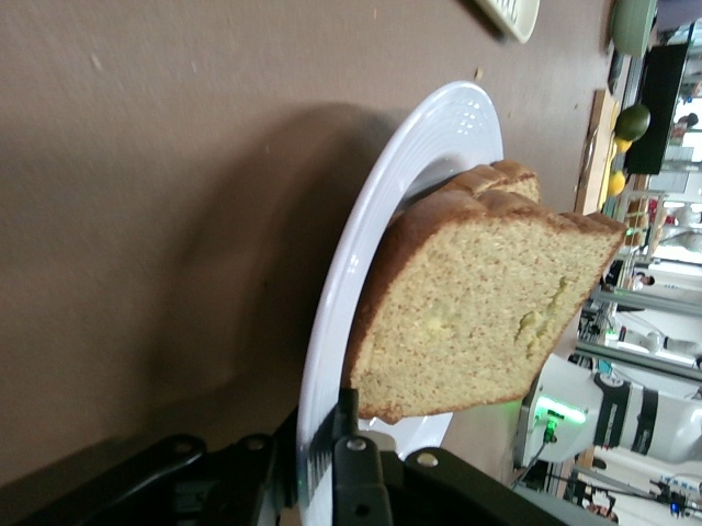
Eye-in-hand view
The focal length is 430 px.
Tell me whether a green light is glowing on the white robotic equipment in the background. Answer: Yes, it is.
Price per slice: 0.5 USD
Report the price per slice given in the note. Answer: The price per slice is 0.5 USD.
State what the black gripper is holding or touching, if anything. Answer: The gripper appears to be gripping the edge of the white plate.
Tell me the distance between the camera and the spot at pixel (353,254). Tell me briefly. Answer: Estimated at 12.6cm.
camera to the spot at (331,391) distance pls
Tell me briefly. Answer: It's about 13.6cm away.
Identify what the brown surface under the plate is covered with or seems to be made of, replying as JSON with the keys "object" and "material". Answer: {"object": "brown surface", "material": "paper or a similar smooth, matte material"}
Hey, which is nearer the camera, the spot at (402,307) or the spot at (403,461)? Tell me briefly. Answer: The closer one is the spot at (403,461).
